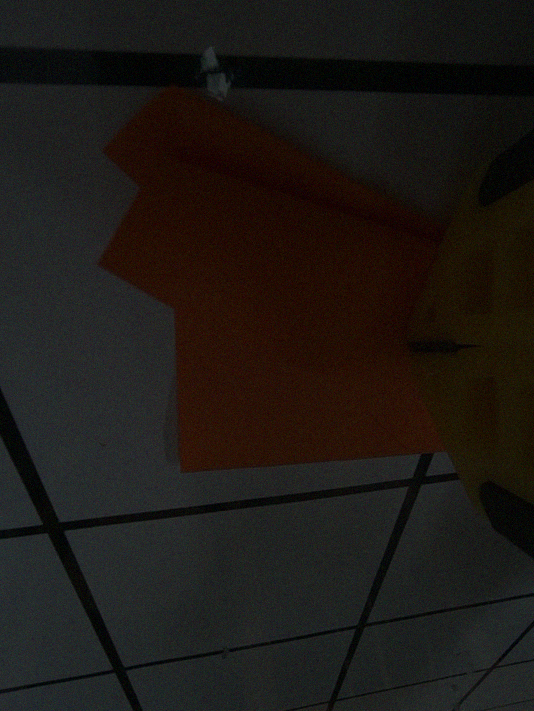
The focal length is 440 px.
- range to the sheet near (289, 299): 8 centimetres.
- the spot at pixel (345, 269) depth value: 8 centimetres.
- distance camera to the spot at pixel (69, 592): 13 centimetres.
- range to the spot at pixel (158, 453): 10 centimetres.
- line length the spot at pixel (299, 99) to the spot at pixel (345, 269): 3 centimetres.
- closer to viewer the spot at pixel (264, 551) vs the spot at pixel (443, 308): The spot at pixel (443, 308).
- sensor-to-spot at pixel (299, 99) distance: 6 centimetres.
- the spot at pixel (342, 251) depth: 8 centimetres.
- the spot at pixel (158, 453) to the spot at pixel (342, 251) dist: 6 centimetres.
